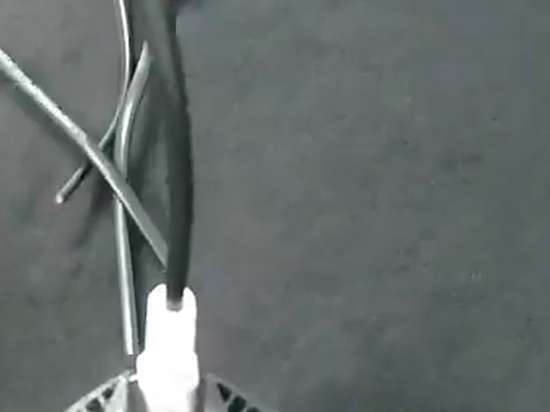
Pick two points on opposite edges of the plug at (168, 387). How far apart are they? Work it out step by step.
Physical span ≈ 1.1 cm
Opposite edges: (139, 387), (197, 387)
Span in the image = 197 − 139 = 58 px
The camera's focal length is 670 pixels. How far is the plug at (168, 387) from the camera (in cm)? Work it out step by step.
Depth = focal length × physical span ÷ span in the image = 670 × 1.1 ÷ 58 = 12.7 cm
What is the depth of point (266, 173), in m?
0.212
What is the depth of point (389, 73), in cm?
21.8
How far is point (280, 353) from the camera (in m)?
0.193
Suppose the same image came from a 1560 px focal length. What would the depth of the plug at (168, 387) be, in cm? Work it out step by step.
Depth = focal length × physical span ÷ span in the image = 1560 × 1.1 ÷ 58 = 29.6 cm
